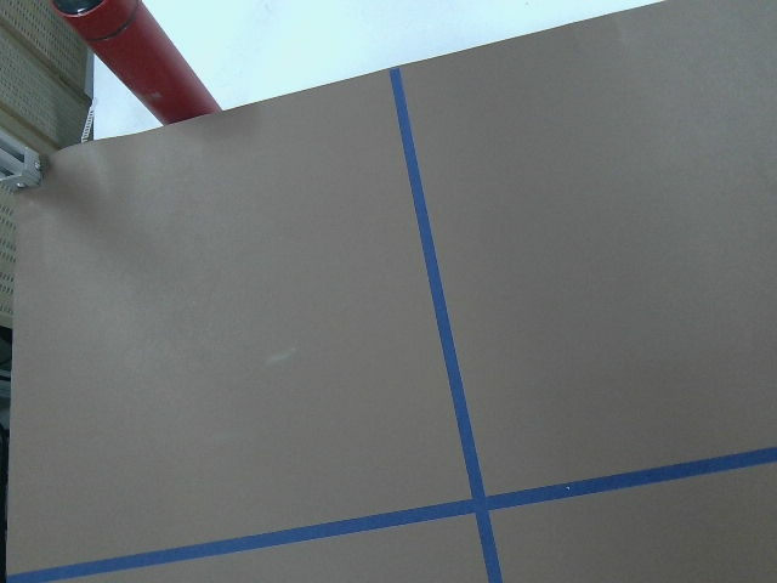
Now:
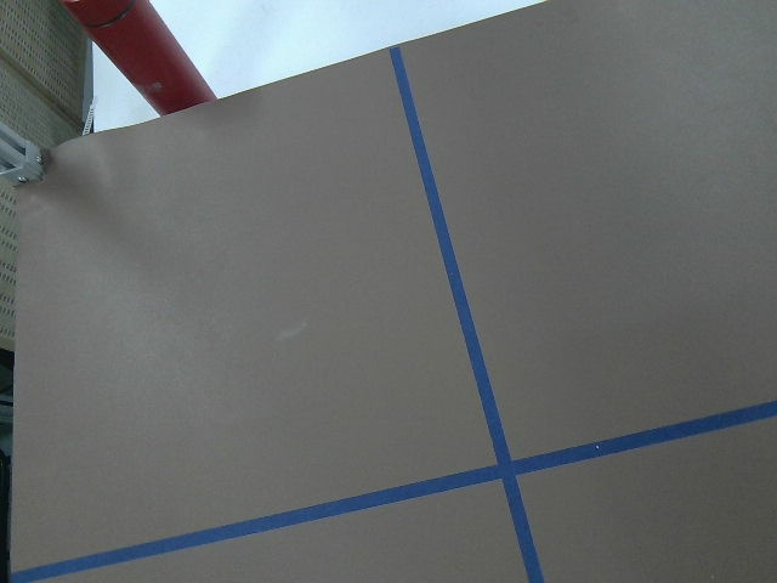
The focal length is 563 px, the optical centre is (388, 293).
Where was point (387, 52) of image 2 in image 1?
[387, 74]
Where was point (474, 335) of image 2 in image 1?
[457, 370]
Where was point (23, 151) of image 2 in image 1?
[22, 158]
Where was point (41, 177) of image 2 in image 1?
[40, 184]
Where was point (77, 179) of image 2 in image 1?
[75, 187]
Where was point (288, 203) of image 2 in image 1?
[282, 225]
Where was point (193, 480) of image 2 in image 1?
[181, 496]
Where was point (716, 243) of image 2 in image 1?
[699, 292]
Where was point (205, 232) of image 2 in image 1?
[200, 250]
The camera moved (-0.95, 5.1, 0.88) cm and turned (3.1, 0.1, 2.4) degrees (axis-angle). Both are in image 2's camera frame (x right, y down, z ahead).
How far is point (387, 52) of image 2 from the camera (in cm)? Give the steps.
In image 1: (387, 74)
Lens distortion: small
With the camera's turn undone = (387, 74) rotated by (-3.1, -0.1, -2.4) degrees = (378, 109)
Parallax in y = 109 - 52 = 57 px
Pixels from centre = 109 - 293 = -184 px
Depth = (focal length * move down - pixels from centre * move ahead) / parallax = (563 * 5.1 - (-184) * 0.88) / 57 = (2871.3 - (-161.92)) / 57 = 3033.22 / 57 = 53.2 cm
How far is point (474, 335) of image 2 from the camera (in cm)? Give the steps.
In image 1: (457, 370)
Lens distortion: small
With the camera's turn undone = (457, 370) rotated by (-3.1, -0.1, -2.4) degrees = (460, 398)
Parallax in y = 398 - 335 = 63 px
Pixels from centre = 398 - 293 = 105 px
Depth = (focal length * move down - pixels from centre * move ahead) / parallax = (563 * 5.1 - 105 * 0.88) / 63 = (2871.3 - 92.4) / 63 = 2778.9 / 63 = 44.1 cm
